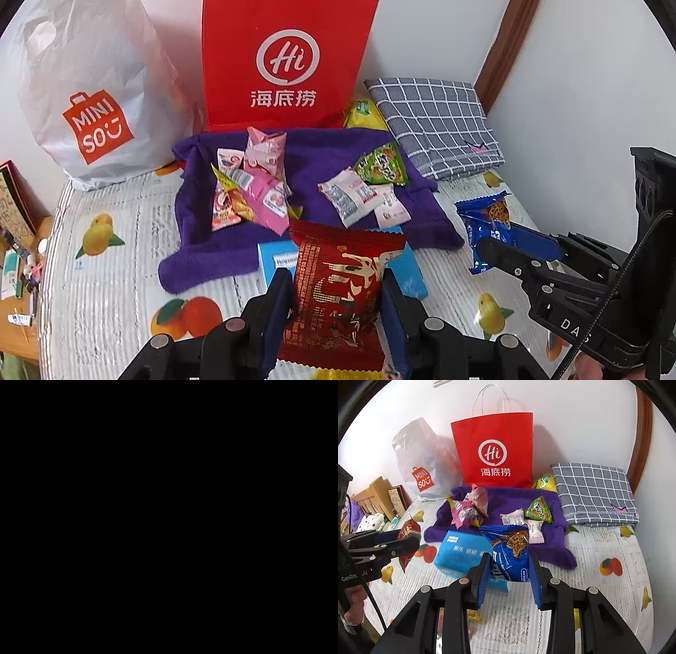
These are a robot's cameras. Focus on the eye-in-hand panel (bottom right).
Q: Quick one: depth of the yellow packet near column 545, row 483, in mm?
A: Estimated at 400 millimetres.
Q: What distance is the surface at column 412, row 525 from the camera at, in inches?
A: Somewhere near 5.1 inches.
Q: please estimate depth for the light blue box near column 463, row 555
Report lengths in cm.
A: I'd estimate 22.6 centimetres.
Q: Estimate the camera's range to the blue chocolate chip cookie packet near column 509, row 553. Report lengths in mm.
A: Around 114 millimetres.
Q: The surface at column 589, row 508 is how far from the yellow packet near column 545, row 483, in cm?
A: They're about 16.2 centimetres apart.
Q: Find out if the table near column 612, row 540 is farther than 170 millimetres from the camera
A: Yes.
